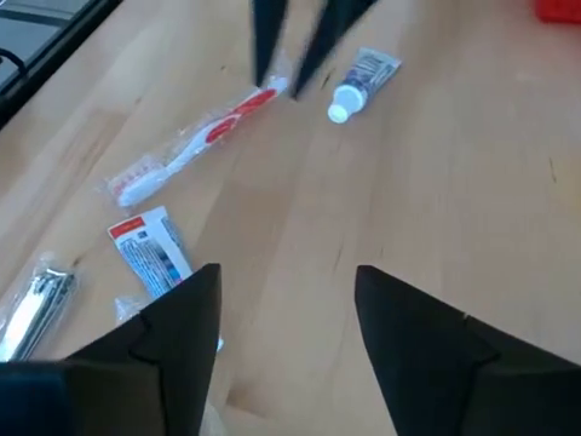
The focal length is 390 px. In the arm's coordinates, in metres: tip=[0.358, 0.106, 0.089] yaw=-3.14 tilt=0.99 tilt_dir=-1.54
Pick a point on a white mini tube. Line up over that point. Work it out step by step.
White mini tube: pixel (374, 67)
Where the gripper would land: (287, 376)
Gap right in the picture ≈ 0.078 m
Gap up in the picture ≈ 0.229 m
Picture right, in the arm's axes = (cos(yaw), sin(yaw)) = (cos(-3.14), sin(-3.14)) = (-1.000, -0.002)
Picture up, in the arm's axes = (-sin(yaw), cos(yaw)) = (0.002, -1.000)
Move = gap right × picture right + gap up × picture up = 0.078 × (-1.000, -0.002) + 0.229 × (0.002, -1.000) = (-0.078, -0.229) m
New position = tip + move = (0.358, 0.106) + (-0.078, -0.229) = (0.280, -0.123) m
Length of the move = √((-0.078)² + (-0.229)²) = 0.242 m
Already lined up (within 0.02 m)? 0.242 ≥ 0.02, so no
